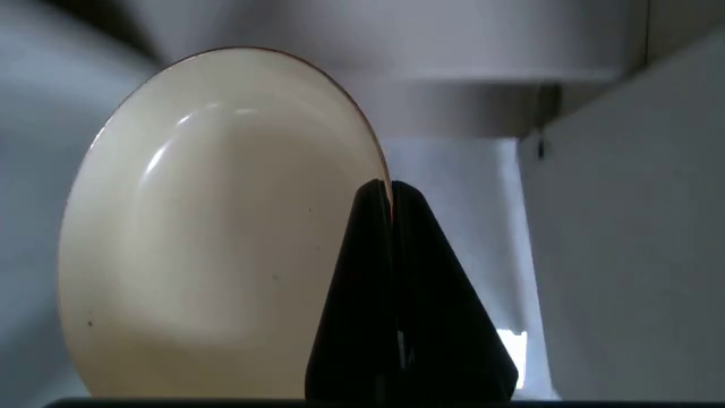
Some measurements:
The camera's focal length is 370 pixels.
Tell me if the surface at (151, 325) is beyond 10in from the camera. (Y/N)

N

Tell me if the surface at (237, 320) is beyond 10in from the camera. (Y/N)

N

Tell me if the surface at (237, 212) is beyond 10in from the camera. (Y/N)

N

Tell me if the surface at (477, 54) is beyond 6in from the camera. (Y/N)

Y

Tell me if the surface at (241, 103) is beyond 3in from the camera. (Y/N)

Y

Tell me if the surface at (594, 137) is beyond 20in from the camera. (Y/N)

N

